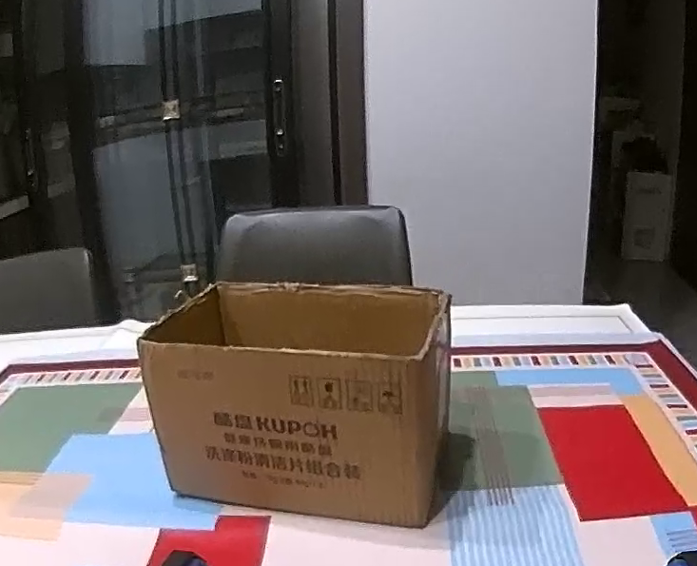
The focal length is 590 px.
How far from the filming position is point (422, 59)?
4.684 ft

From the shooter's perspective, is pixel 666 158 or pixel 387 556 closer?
pixel 387 556

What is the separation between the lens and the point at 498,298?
160.6 cm

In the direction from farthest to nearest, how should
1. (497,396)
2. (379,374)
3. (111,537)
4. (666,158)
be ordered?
(666,158), (497,396), (111,537), (379,374)

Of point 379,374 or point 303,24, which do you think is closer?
point 379,374

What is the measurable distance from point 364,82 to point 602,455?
120.3 centimetres

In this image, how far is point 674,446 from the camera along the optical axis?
1.622 ft

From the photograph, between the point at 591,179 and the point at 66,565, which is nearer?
the point at 66,565

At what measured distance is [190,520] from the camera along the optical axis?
0.462 m

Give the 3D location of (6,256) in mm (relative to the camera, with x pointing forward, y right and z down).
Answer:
(2075, -1377, -162)

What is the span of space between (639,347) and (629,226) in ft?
10.036

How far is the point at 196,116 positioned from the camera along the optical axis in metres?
1.667

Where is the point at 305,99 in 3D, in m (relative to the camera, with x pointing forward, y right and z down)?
(1.603, -0.130, -0.519)

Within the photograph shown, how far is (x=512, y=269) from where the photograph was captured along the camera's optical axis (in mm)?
1578

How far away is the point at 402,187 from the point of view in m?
1.543

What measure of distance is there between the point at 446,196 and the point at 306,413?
119.9 centimetres

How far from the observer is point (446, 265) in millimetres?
1596

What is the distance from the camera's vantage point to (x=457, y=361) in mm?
714

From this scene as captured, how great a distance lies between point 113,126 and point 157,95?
0.583 feet

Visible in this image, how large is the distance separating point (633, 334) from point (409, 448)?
0.509 meters

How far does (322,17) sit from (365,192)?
51.7 centimetres

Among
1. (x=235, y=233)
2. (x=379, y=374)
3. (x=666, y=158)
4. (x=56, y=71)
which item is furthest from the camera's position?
(x=666, y=158)

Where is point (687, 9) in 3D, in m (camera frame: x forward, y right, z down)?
(2.785, 1.884, -1.719)
